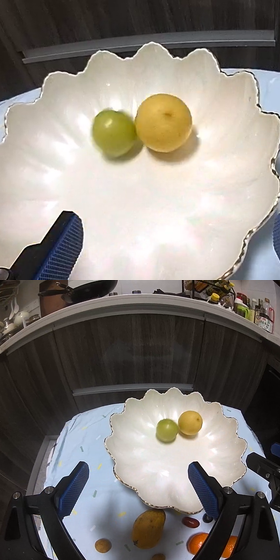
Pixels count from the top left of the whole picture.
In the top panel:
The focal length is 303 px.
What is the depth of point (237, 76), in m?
0.284
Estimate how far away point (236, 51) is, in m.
0.578
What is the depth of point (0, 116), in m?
0.402
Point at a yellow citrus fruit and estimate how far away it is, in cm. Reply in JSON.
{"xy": [163, 123], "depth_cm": 27.1}
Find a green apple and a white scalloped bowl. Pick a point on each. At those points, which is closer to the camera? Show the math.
Green apple: at (115, 134), depth: about 29.4 cm
White scalloped bowl: at (124, 236), depth: about 25.7 cm
Comparison: 25.7 < 29.4
Closer: white scalloped bowl
